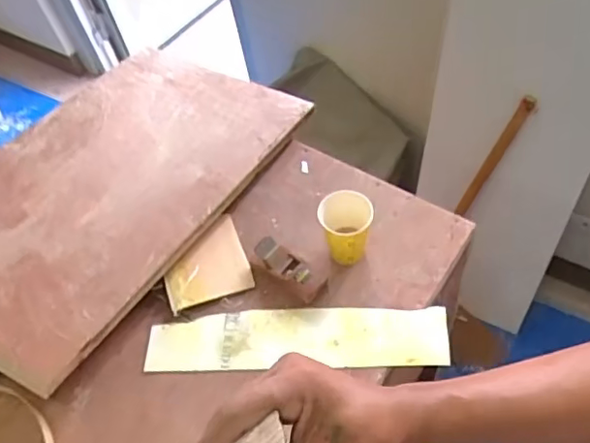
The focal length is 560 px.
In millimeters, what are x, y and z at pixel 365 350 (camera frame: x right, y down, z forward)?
(92, 165, 713)

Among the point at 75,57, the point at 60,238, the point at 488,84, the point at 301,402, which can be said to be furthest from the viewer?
the point at 75,57

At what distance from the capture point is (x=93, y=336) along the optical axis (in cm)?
70.3

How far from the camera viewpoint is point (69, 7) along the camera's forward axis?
2.241 metres

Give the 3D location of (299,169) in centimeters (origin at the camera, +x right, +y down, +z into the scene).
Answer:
(1.1, -8.4, 91.9)

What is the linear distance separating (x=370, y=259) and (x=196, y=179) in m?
0.287

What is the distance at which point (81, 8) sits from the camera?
2237mm

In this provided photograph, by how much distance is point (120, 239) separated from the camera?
813 millimetres

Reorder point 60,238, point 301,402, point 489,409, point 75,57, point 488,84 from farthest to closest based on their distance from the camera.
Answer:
1. point 75,57
2. point 488,84
3. point 60,238
4. point 489,409
5. point 301,402

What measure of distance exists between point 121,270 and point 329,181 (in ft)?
1.057

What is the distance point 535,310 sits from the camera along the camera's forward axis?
1477 mm

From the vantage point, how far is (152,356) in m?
0.752

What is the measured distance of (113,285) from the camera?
2.492 ft

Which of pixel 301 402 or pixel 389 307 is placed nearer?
pixel 301 402

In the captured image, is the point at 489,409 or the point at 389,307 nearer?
the point at 489,409

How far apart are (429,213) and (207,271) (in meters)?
0.329

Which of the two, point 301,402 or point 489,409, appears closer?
point 301,402

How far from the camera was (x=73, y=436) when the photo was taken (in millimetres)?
706

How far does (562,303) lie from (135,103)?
3.843 ft

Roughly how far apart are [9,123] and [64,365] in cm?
175.7

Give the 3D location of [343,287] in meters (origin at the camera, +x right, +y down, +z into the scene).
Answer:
(0.069, 0.091, 0.771)

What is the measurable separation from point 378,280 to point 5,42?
2.195 metres

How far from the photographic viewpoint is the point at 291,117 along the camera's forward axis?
0.937 m
